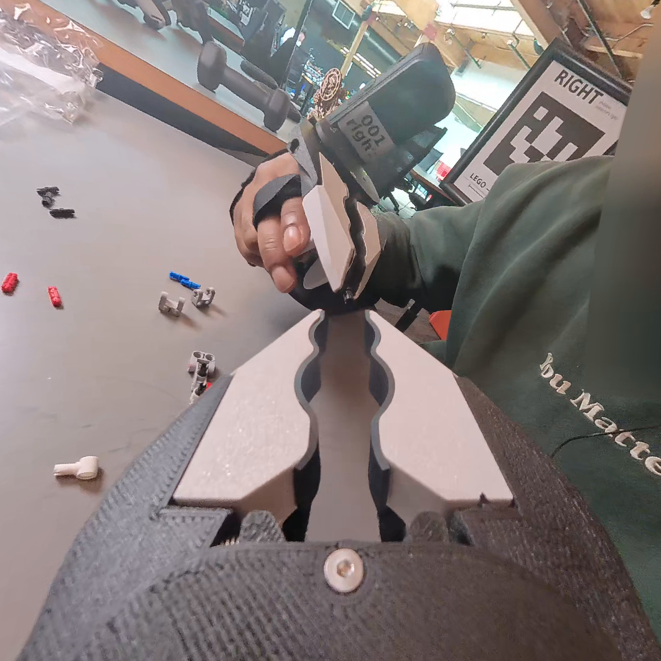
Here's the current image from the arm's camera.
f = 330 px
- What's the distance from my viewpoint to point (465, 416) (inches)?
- It's roughly 3.1 in from the lens.
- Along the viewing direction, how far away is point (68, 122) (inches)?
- Looks like 15.7 in.
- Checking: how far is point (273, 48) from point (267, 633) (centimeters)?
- Just about 394.1 cm.
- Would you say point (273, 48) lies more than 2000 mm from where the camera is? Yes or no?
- yes
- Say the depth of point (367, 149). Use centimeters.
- Point (367, 149) sits about 27.0 cm away.
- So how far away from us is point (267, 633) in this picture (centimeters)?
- Around 4.2 cm.
